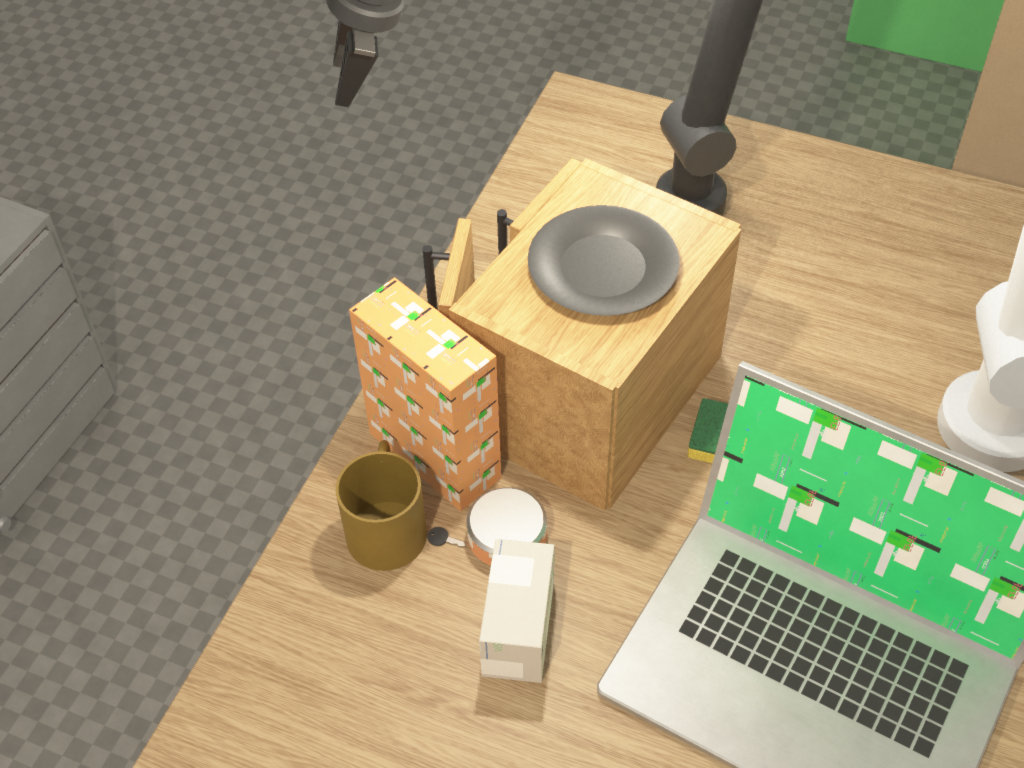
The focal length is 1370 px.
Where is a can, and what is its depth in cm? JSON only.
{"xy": [504, 520], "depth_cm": 143.9}
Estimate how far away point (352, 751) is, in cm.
132.0
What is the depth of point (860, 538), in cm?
136.3
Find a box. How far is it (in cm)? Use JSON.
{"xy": [517, 611], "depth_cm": 132.6}
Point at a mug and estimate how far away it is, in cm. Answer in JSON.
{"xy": [379, 498], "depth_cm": 148.6}
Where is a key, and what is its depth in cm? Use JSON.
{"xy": [442, 538], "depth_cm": 146.3}
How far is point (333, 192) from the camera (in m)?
3.051
